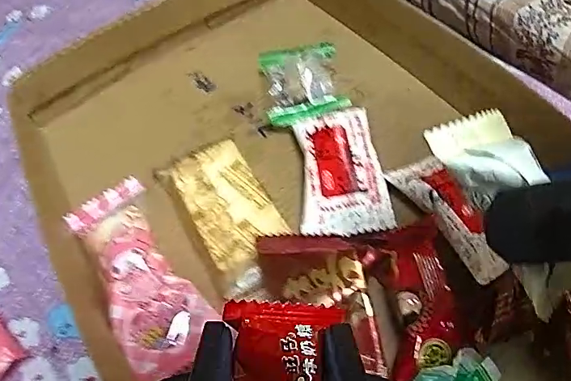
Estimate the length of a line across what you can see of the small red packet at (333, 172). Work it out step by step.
True size ≈ 3.4 cm
Edge pixels: (304, 177), (380, 166)
Apparent size = sqrt((380 - 304)^2 + (177 - 166)^2) = 77 px
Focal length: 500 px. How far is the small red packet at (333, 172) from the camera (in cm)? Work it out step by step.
Distance = focal length * true size / apparent size = 500 * 3.4 / 77 = 22.1 cm
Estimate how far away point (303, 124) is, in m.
0.236
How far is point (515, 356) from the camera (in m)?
0.171
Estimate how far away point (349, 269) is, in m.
0.170
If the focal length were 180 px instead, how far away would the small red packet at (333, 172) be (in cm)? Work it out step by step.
Distance = focal length * true size / apparent size = 180 * 3.4 / 77 = 7.9 cm
